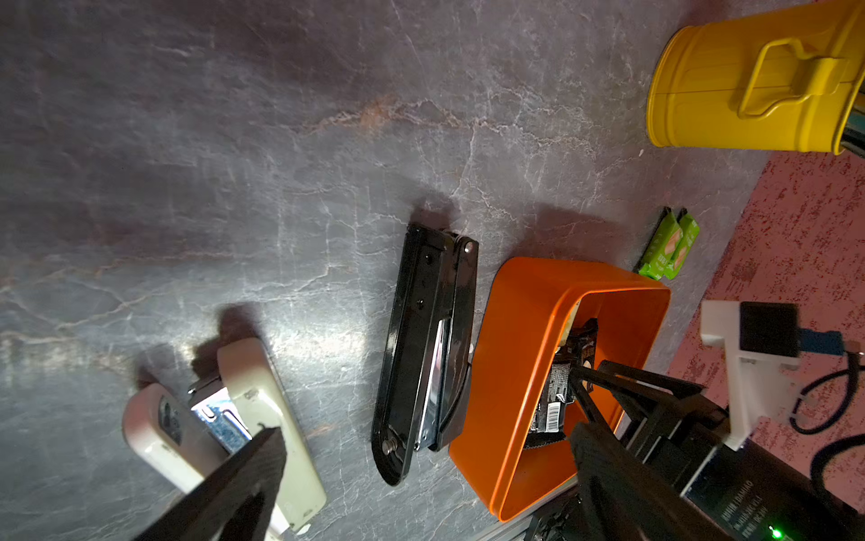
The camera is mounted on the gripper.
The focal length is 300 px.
**nearer the camera? the black stapler near (430, 346) or the beige stapler near (248, 420)**
The beige stapler.

**What size is the black stapler near (430, 346) along its longest edge, in cm?**
13.0 cm.

**Would you mind estimating how wide the black stapler near (430, 346) is, in cm?**
5.6 cm.

**Let me know the depth of the yellow pen bucket. Report lengths in cm.**
21.1 cm.

